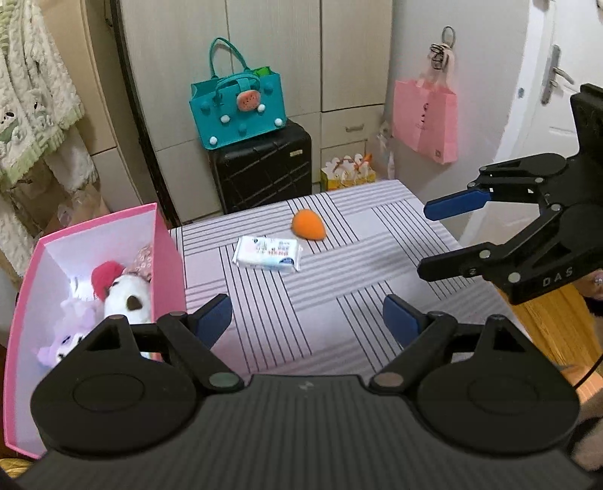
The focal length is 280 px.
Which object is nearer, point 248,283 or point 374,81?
point 248,283

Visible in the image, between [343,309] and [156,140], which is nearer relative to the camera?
[343,309]

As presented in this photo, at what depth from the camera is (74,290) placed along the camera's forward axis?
12.62 inches

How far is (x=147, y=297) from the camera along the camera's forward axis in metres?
0.268

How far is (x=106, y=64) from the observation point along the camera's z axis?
0.747 m

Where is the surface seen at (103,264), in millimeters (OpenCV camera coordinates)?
(-281, 43, 319)

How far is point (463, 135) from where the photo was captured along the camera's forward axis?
83.2 cm

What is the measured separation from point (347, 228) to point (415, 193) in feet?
3.015

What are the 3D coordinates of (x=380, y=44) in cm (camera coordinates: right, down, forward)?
(32.8, -81.6, 98.9)

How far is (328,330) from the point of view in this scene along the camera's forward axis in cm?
31.1

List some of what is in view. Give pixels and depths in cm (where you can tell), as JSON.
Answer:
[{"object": "white door", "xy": [560, 81]}, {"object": "black suitcase", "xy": [264, 173], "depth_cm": 94.5}]

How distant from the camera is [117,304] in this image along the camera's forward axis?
244 mm

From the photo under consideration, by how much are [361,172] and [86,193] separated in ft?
3.893

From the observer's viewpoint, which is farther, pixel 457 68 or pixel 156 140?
pixel 156 140

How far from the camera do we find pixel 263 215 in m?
0.452

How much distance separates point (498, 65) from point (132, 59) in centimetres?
116.1

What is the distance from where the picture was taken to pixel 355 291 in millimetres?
350

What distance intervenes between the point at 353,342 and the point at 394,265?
13.0 centimetres
